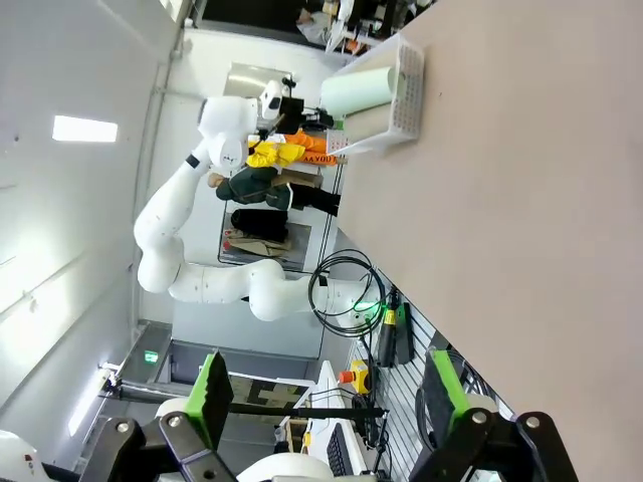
| estimated depth of pixel (299, 328) | 472 cm |
| depth excess of pixel (27, 188) over pixel (574, 149) | 139 cm |
| pixel (87, 374) depth from viewpoint | 292 cm |
| pixel (77, 233) or pixel (369, 388) in front | pixel (369, 388) |
| direct distance pixel (574, 149)–pixel (369, 388) | 87 cm |
| distance from camera to pixel (200, 243) | 430 cm |
